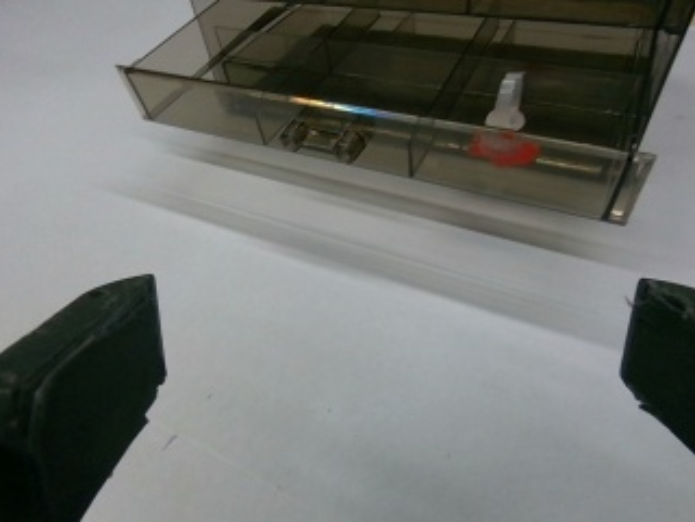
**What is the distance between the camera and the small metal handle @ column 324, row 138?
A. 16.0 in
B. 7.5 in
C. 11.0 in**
B

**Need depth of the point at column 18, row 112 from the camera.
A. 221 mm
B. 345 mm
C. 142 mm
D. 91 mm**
B

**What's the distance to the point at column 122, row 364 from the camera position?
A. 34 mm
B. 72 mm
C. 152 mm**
B

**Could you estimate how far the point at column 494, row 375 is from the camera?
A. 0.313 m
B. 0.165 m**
B

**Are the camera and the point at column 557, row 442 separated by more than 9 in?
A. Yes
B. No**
B

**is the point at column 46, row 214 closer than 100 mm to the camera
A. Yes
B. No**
B

